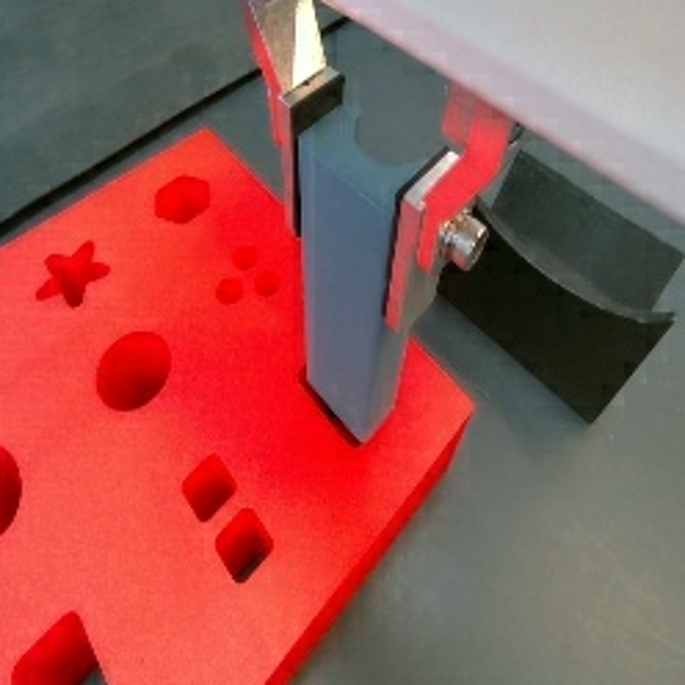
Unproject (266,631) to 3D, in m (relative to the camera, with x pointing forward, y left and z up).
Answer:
(0.156, 0.028, -0.079)

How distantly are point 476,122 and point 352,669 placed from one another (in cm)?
18.0

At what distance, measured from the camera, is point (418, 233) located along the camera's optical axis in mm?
111

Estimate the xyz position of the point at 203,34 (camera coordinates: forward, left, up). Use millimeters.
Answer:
(379, 124, 206)

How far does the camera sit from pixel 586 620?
211 millimetres

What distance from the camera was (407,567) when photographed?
0.216 meters

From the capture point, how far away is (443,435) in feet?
0.646

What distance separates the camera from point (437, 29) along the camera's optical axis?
0.077m

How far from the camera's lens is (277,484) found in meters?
0.181

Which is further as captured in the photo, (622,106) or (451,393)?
(451,393)

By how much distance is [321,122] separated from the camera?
12.6 cm

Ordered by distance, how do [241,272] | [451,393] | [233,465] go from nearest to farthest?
[233,465], [451,393], [241,272]

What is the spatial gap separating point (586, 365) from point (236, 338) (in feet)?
0.627

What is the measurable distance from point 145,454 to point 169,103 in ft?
0.895

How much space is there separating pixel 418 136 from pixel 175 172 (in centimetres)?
21.3

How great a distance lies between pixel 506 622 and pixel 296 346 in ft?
0.465

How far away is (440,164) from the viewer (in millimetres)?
114

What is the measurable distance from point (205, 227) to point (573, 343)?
8.41 inches

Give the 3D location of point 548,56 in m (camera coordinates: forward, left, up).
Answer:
(0.068, -0.032, 0.034)

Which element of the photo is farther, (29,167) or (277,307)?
(29,167)

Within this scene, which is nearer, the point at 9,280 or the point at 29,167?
the point at 9,280

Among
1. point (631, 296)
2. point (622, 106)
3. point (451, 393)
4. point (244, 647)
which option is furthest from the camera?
point (631, 296)

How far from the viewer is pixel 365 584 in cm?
21.1
